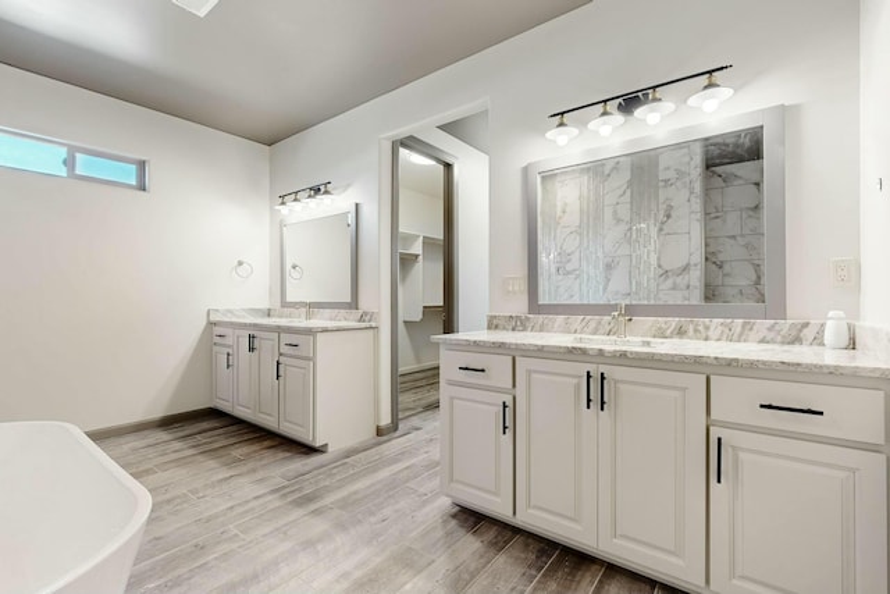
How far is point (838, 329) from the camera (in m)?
1.474
